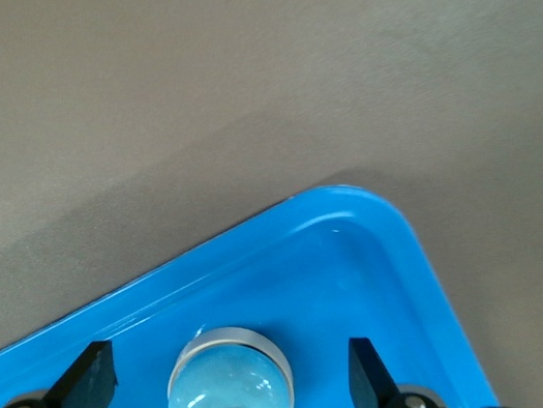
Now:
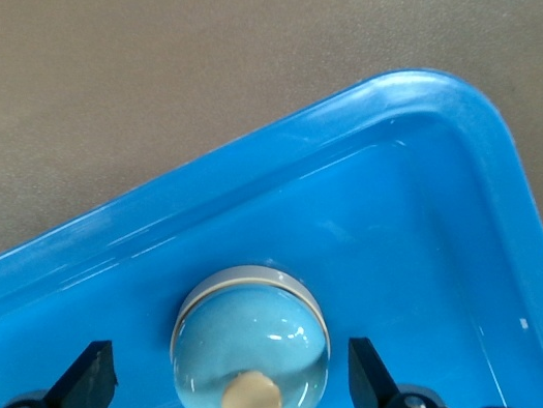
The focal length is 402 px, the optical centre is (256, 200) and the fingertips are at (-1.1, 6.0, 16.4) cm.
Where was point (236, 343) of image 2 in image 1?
[215, 392]
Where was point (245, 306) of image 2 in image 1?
[223, 363]
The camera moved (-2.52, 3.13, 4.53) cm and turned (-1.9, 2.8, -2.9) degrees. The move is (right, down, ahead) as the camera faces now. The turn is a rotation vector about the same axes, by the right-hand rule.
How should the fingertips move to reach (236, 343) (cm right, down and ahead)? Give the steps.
Match in image 1: (215, 392)
Lens distortion: small
With the camera's turn undone = (215, 392) rotated by (1.9, -2.8, 2.9) degrees = (187, 374)
Disparity in x = 187 - 236 = -49 px
Pixels from centre = 187 - 256 = -69 px
Depth = (focal length × move right - pixels from centre × move ahead) / disparity = (402 × (-2.52) - (-69) × 4.53) / (-49) = (-1013.04 - (-312.57)) / (-49) = -700.47 / (-49) = 14.3 cm
Right of the camera = (x - centre x) × depth / focal length = (236 - 256) × 14.3 / 402 = -0.7 cm
Down from the camera = (y - centre y) × depth / focal length = (343 - 200) × 14.3 / 402 = 5.1 cm
Offset = (right, down, depth) - fingertips = (-0.7, 5.1, 14.3) - (-1.1, 6.0, 16.4) = (0.4, -0.9, -2.1) cm
Would closing now pinch that exact spot? maybe
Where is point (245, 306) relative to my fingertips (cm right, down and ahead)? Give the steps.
Match in image 1: (223, 363)
Lens distortion: small
With the camera's turn undone = (223, 363) rotated by (1.9, -2.8, 2.9) degrees = (196, 346)
Disparity in x = 196 - 245 = -49 px
Pixels from centre = 196 - 256 = -60 px
Depth = (focal length × move right - pixels from centre × move ahead) / disparity = (402 × (-2.52) - (-60) × 4.53) / (-49) = (-1013.04 - (-271.8)) / (-49) = -741.24 / (-49) = 15.1 cm
Right of the camera = (x - centre x) × depth / focal length = (245 - 256) × 15.1 / 402 = -0.4 cm
Down from the camera = (y - centre y) × depth / focal length = (306 - 200) × 15.1 / 402 = 4.0 cm
Offset = (right, down, depth) - fingertips = (-0.4, 4.0, 15.1) - (-1.1, 6.0, 16.4) = (0.7, -2.0, -1.3) cm
Would closing now pinch that exact spot? no
